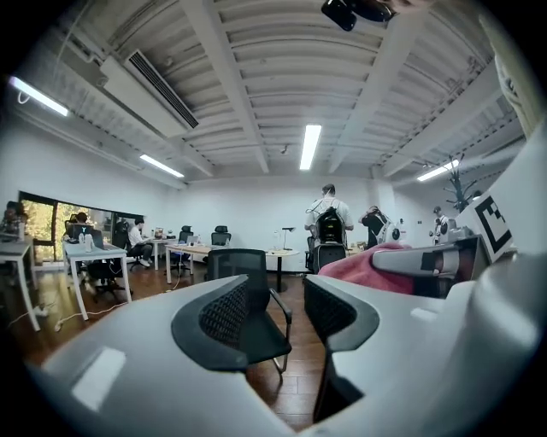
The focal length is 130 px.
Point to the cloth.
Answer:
(363, 268)

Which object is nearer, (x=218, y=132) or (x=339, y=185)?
(x=218, y=132)

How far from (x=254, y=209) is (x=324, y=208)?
2.110m

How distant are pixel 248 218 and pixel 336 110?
9.500ft

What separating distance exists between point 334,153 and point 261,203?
83.08 inches

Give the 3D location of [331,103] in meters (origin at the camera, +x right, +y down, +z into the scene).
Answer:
(0.812, -1.596, 1.418)

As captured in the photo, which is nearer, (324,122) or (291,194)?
(324,122)

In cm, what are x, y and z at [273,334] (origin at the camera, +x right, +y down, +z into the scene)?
(-0.4, 79.6, 67.4)

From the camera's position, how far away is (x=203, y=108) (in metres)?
1.491

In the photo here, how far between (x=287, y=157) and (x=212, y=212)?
247.9 cm

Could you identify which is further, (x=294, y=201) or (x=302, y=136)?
(x=294, y=201)

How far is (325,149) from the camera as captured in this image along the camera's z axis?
2.600 m

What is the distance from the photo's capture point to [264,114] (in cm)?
174.7

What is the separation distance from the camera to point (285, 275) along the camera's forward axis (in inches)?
118.31

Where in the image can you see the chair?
(249,311)

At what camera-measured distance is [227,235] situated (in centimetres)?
299.3

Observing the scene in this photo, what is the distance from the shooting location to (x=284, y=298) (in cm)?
189.5

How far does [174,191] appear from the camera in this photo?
142.54 inches

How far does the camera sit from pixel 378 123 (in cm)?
154.8
